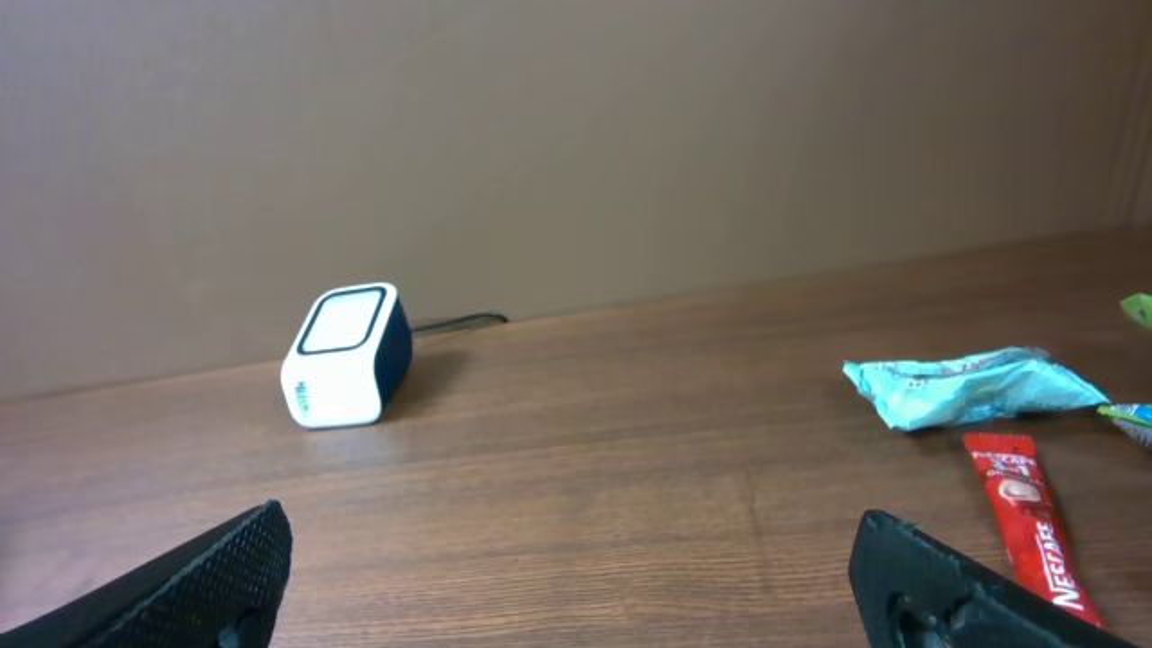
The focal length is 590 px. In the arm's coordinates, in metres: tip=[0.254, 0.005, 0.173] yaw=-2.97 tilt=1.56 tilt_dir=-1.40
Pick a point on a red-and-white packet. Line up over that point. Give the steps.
Red-and-white packet: at (1001, 452)
Where the gripper would land: below the image
Offset right in the image ≈ 0.216 m
Offset up in the image ≈ 0.197 m
Image right, in the arm's axes = (cos(yaw), sin(yaw)) = (cos(-2.97), sin(-2.97)) = (-0.985, -0.171)
Image up, in the arm's axes = (-sin(yaw), cos(yaw)) = (0.171, -0.985)
Move = offset right · image right + offset up · image up = 0.216 · (-0.985, -0.171) + 0.197 · (0.171, -0.985) = (-0.179, -0.231) m
Target = tip + move = (0.254, 0.005) + (-0.179, -0.231) = (0.075, -0.226) m
Distance to move = √((-0.179)² + (-0.231)²) = 0.292 m
Already lined up (within 0.02 m)? 0.292 ≥ 0.02, so no
